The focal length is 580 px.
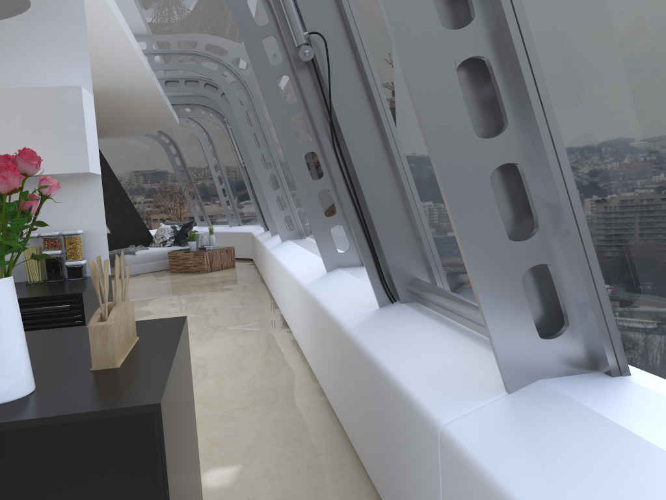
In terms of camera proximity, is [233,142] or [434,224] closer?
[434,224]

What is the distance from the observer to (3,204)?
4.17 ft

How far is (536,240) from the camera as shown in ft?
5.25

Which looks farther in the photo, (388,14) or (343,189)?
(343,189)

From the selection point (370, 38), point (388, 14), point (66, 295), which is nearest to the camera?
point (388, 14)

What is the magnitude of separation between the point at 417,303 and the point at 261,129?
5.35 meters

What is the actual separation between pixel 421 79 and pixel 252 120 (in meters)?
7.61

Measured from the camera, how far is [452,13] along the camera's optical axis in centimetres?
159

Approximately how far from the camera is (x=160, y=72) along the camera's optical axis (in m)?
8.49

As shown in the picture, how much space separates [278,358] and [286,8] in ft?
9.47

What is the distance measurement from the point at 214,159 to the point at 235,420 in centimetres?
1031

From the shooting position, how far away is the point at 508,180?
1.66m

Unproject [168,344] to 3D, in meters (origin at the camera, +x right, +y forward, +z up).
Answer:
(-0.52, 1.81, -0.30)

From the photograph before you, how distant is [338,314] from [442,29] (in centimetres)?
191

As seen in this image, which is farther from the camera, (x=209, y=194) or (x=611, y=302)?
(x=209, y=194)

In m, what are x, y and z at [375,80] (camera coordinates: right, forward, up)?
(0.20, 2.69, 0.79)

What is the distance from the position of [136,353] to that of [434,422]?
897 mm

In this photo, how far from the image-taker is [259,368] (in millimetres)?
4442

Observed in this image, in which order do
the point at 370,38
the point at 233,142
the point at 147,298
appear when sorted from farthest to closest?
1. the point at 233,142
2. the point at 147,298
3. the point at 370,38

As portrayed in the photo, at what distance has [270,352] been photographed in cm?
490

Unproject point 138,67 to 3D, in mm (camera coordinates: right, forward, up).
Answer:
(-2242, 6660, 2107)

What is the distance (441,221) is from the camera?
2545mm

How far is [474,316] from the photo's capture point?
214 centimetres
